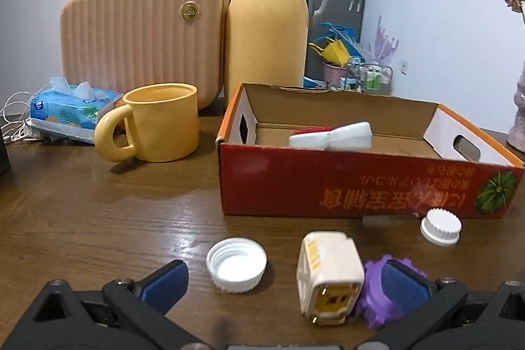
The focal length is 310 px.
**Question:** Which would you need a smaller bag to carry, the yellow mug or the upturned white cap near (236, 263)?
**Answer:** The upturned white cap.

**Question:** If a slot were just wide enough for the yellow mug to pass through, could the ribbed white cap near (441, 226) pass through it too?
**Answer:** Yes.

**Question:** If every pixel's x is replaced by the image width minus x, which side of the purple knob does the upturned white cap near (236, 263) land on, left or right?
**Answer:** Right.

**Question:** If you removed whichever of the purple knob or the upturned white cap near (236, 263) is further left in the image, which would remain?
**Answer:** The purple knob.

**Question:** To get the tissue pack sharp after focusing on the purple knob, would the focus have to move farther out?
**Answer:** Yes.

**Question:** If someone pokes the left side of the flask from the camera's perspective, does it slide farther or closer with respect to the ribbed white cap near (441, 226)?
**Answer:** Closer.

